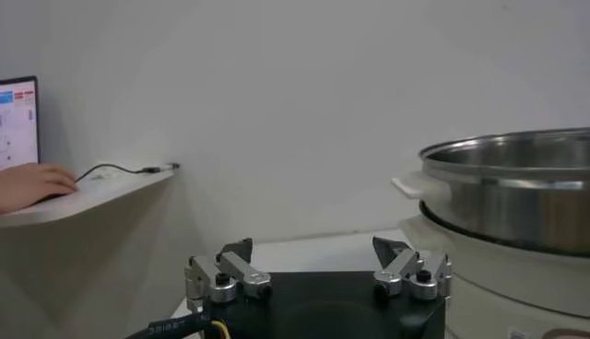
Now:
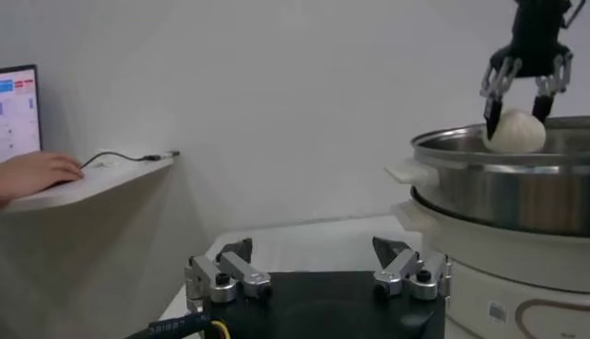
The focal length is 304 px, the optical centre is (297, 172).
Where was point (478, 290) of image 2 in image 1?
[495, 315]
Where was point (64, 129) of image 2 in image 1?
[63, 140]
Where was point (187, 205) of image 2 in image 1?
[186, 218]
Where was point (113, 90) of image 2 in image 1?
[113, 101]
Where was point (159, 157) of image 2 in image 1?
[158, 170]
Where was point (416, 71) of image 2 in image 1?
[420, 81]
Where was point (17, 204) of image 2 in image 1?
[5, 219]
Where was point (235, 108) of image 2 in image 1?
[236, 119]
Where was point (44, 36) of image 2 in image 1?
[46, 47]
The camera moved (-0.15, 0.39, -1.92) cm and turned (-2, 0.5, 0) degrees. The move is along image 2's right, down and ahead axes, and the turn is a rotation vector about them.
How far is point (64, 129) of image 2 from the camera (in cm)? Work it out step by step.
In image 1: (63, 140)
Lens distortion: small
Without the rotation = (63, 140) rotated by (2, -0.5, 0) degrees = (58, 129)
Disparity in x = 58 − 64 = -6 px, too small to triangulate
Depth by eye ≈ 75.3 cm
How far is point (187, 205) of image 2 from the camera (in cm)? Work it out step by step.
In image 1: (186, 218)
Lens distortion: small
Without the rotation = (186, 218) rotated by (2, -0.5, 0) degrees = (184, 207)
Disparity in x = 184 − 187 = -3 px, too small to triangulate
Depth by eye ≈ 77.5 cm
